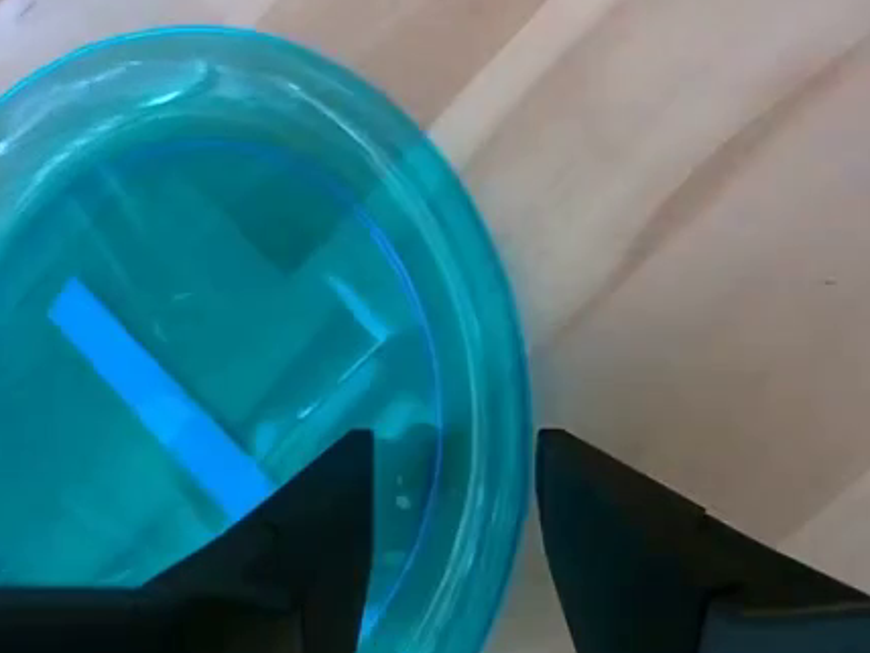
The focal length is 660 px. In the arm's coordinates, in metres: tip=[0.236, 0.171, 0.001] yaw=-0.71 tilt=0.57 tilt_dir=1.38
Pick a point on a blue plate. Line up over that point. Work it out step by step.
Blue plate: pixel (41, 456)
Spot straight below the gripper: (465, 453)
Offset right in the image ≈ -0.096 m
Offset up in the image ≈ -0.002 m
Image right, in the arm's axes = (cos(yaw), sin(yaw)) = (cos(-0.71), sin(-0.71)) = (0.758, -0.652)
Image up, in the arm's axes = (-sin(yaw), cos(yaw)) = (0.652, 0.758)
Move = offset right × image right + offset up × image up = -0.096 × (0.758, -0.652) + (-0.002) × (0.652, 0.758) = (-0.074, 0.061) m
New position = tip + move = (0.236, 0.171) + (-0.074, 0.061) = (0.162, 0.232) m
Length of the move = √((-0.074)² + 0.061²) = 0.096 m
Lined up before the move (within 0.02 m)? 0.096 ≥ 0.02, so no
